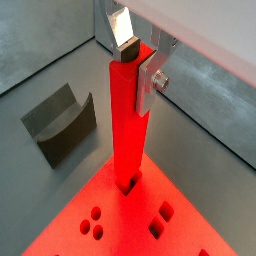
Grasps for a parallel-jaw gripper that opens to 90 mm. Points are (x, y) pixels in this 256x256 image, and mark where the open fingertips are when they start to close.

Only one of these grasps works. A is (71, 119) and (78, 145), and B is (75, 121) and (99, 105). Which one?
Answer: A

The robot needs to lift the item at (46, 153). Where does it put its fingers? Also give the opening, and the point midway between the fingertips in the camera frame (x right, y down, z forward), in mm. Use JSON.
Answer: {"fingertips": [[74, 110], [100, 114]], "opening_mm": 56, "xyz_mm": [-78, -25, 326]}

